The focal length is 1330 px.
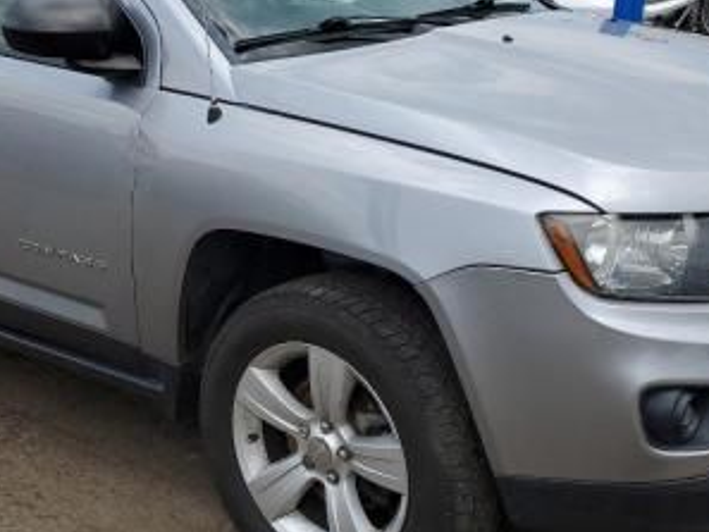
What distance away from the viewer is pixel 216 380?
123 inches

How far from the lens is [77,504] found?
3635mm

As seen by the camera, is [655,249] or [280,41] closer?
[655,249]

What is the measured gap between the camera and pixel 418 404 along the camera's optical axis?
108 inches

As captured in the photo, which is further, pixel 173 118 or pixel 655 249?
pixel 173 118

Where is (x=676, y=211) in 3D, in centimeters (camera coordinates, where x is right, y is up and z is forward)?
(62, 11, 261)

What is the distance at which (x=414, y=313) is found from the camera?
9.30 ft

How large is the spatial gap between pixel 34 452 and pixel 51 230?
84 centimetres

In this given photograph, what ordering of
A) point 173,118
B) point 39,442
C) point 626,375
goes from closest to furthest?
point 626,375, point 173,118, point 39,442

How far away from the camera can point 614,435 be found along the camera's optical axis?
8.55 feet

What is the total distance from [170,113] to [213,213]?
0.30m

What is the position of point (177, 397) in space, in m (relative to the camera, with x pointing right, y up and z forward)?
(-0.45, -0.33, 3.39)

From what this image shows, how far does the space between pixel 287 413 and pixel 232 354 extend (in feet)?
0.62

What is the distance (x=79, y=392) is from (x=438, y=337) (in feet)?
6.38

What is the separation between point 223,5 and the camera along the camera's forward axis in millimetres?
3310

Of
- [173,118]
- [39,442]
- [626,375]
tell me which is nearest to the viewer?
[626,375]

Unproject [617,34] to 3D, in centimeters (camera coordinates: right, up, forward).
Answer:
(72, 64, 369)

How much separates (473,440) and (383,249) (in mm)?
442

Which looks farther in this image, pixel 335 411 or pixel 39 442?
pixel 39 442

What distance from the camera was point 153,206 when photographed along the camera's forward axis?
318 centimetres

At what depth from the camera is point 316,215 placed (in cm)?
286

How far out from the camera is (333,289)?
2.89 metres

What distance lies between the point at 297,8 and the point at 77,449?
4.90 feet
